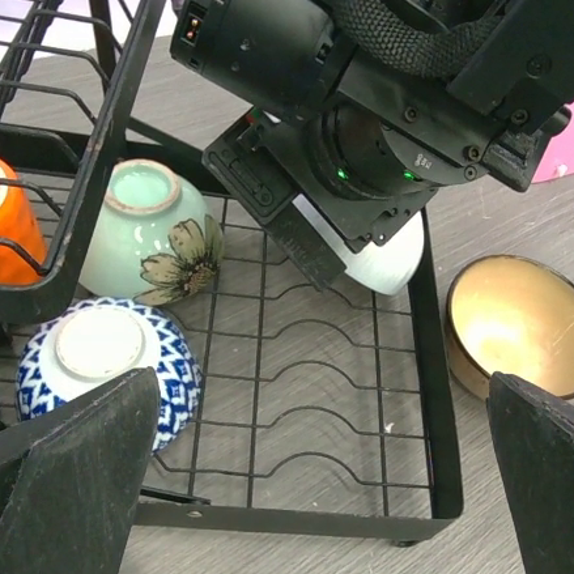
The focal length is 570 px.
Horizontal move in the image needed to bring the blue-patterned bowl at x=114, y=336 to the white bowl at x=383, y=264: right.
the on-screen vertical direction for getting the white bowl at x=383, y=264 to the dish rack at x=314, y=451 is down
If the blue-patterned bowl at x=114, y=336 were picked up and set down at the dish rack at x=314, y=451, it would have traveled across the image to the right.
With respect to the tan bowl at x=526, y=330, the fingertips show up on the left side of the frame.
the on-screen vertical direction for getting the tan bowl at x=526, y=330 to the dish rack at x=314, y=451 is down
